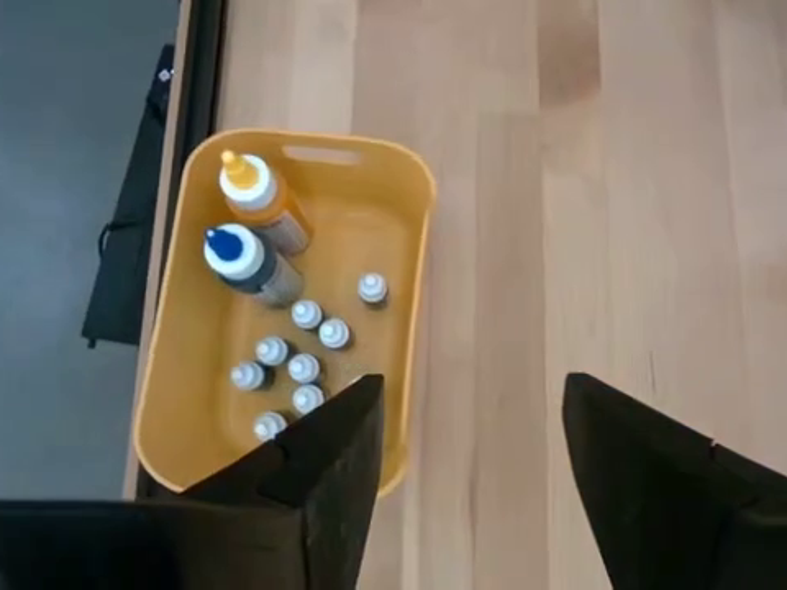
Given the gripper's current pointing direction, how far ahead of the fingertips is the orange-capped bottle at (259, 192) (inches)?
7.4in
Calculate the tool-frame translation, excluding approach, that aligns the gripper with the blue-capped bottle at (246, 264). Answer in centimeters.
left: 10.5cm / down: 2.1cm
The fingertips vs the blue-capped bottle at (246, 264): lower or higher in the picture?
lower
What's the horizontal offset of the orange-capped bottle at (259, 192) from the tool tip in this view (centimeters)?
left: 10.1cm
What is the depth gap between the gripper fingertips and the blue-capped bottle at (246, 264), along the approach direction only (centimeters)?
16.7cm
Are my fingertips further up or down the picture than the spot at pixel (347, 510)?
up
